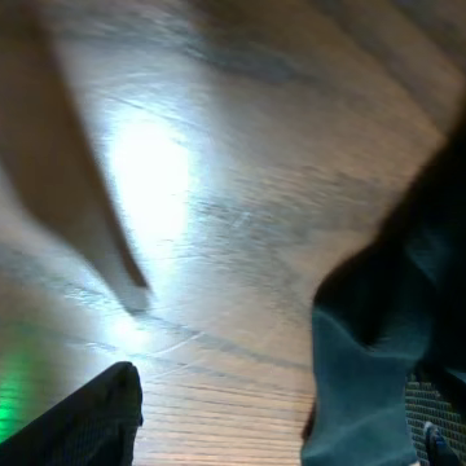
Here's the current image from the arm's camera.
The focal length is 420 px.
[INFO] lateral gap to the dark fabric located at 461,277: right by 4 centimetres
